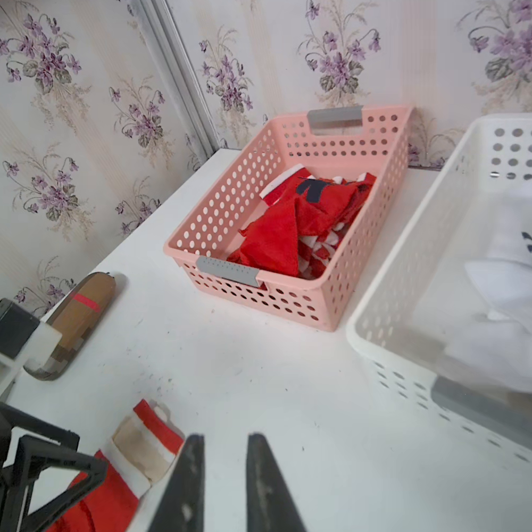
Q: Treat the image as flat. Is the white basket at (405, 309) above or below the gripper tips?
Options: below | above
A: above
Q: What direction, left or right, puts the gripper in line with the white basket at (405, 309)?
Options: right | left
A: right
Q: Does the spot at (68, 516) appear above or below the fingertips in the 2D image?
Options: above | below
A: below
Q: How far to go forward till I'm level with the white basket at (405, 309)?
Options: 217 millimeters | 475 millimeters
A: 217 millimeters
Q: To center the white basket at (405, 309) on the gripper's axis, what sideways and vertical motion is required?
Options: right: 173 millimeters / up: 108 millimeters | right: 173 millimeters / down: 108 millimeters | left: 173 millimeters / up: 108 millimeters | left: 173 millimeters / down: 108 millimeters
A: right: 173 millimeters / down: 108 millimeters
